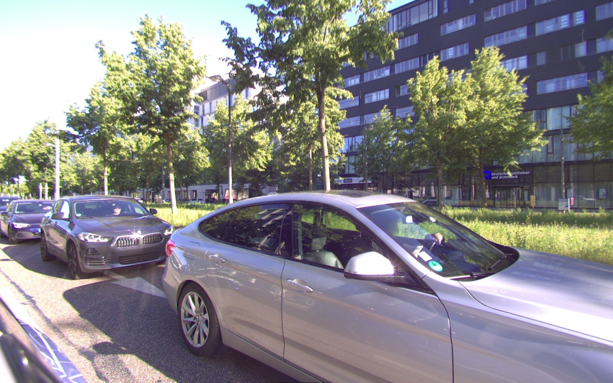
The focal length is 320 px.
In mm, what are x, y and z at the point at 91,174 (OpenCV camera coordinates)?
(-42860, -3230, 64776)

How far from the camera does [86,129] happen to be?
2208cm

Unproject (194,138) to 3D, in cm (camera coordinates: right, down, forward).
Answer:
(-1280, -596, 3802)

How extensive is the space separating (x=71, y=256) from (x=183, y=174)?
3628 centimetres

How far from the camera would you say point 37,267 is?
6.94 m

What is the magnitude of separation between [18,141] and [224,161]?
42.1 metres

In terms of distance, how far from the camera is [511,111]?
24868 mm

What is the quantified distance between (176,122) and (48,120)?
32.3 metres

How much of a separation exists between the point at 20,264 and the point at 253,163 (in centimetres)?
2643

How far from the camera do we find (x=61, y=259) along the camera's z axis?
6.53 m

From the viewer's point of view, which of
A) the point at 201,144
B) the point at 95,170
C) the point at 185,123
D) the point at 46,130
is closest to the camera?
the point at 185,123

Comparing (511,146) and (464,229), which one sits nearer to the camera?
(464,229)

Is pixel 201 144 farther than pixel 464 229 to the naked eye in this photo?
Yes

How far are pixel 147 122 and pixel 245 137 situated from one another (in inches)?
546

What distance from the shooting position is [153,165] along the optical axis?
43332mm

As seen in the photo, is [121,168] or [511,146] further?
[121,168]

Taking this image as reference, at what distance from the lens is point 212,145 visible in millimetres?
31631

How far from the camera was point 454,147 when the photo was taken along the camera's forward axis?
2591 centimetres

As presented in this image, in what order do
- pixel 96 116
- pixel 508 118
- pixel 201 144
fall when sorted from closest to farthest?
pixel 96 116 → pixel 508 118 → pixel 201 144

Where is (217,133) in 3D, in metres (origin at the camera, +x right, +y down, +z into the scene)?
(-7.90, -5.23, 30.02)

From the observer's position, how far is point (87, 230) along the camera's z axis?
221 inches

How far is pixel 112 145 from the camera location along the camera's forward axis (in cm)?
2251

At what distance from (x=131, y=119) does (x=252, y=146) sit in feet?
46.9
